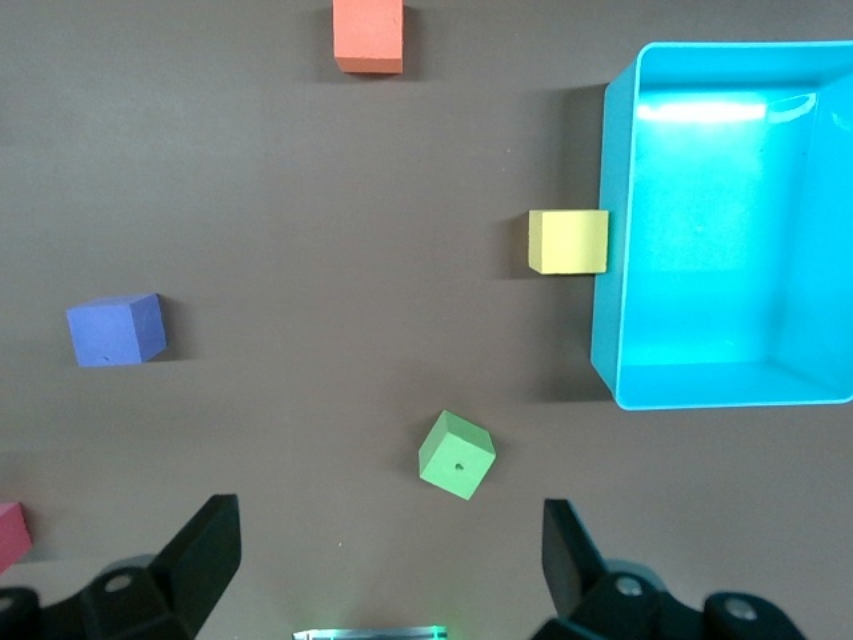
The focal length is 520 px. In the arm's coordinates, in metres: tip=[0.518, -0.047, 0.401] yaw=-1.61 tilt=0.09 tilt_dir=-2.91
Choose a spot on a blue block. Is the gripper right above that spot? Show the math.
Blue block: at (116, 332)
Spot straight below the gripper: (406, 300)
Offset right in the image ≈ -0.282 m
Offset up in the image ≈ -0.016 m
Image right, in the arm's axes = (cos(yaw), sin(yaw)) = (cos(-1.61), sin(-1.61)) = (-0.039, -0.999)
Image up, in the arm's axes = (-sin(yaw), cos(yaw)) = (0.999, -0.039)
Move = offset right × image right + offset up × image up = -0.282 × (-0.039, -0.999) + (-0.016) × (0.999, -0.039) = (-0.005, 0.282) m
Goal = tip + move = (0.518, -0.047) + (-0.005, 0.282) = (0.513, 0.235) m
Distance to move = √((-0.005)² + 0.282²) = 0.282 m
Lined up (within 0.02 m)? 0.282 ≥ 0.02, so no
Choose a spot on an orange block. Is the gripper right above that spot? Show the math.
Orange block: at (368, 26)
Spot straight below the gripper: (406, 300)
Offset right in the image ≈ -0.027 m
Offset up in the image ≈ 0.253 m
Image right, in the arm's axes = (cos(yaw), sin(yaw)) = (cos(-1.61), sin(-1.61)) = (-0.039, -0.999)
Image up, in the arm's axes = (-sin(yaw), cos(yaw)) = (0.999, -0.039)
Move = offset right × image right + offset up × image up = -0.027 × (-0.039, -0.999) + 0.253 × (0.999, -0.039) = (0.254, 0.017) m
Goal = tip + move = (0.518, -0.047) + (0.254, 0.017) = (0.772, -0.030) m
Distance to move = √(0.254² + 0.017²) = 0.255 m
Lined up (within 0.02 m)? 0.255 ≥ 0.02, so no
